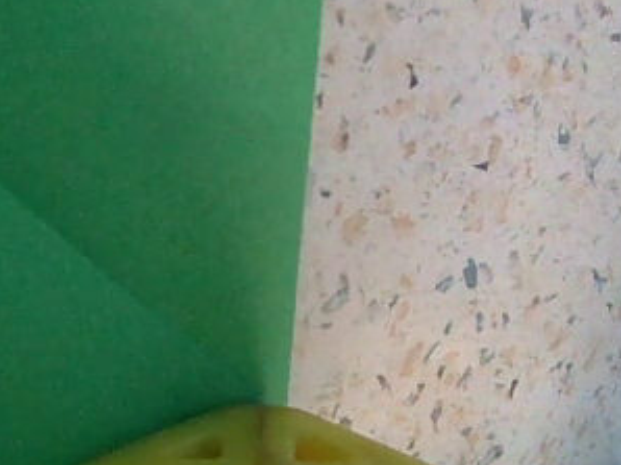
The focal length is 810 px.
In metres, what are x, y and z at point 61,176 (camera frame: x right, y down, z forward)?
(-0.021, -0.005, 0.065)

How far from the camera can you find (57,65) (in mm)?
62

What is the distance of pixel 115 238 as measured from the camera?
7.1cm

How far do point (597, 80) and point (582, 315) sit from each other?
0.143 feet

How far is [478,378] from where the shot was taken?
0.129m

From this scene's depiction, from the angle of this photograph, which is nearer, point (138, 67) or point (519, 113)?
point (138, 67)

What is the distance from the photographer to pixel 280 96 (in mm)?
78

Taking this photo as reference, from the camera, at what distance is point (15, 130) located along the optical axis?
61 mm

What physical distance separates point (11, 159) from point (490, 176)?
7.1cm

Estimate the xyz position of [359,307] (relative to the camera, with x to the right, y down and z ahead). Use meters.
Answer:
(0.006, 0.009, 0.104)

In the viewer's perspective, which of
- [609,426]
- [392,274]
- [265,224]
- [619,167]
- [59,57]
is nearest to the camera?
[59,57]

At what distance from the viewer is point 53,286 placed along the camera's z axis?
0.221 ft

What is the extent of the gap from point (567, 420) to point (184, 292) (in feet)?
0.336

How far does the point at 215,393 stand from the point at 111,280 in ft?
0.066

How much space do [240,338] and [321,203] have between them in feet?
0.059

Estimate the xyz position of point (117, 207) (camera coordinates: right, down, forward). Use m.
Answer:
(-0.017, -0.002, 0.070)

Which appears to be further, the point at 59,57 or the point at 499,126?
the point at 499,126

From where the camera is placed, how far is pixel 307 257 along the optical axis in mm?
94

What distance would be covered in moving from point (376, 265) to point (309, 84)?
30 millimetres

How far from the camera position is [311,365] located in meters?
0.101

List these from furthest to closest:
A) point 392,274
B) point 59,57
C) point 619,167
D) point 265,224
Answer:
point 619,167, point 392,274, point 265,224, point 59,57

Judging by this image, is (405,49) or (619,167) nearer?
(405,49)

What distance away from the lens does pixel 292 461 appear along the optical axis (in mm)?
79
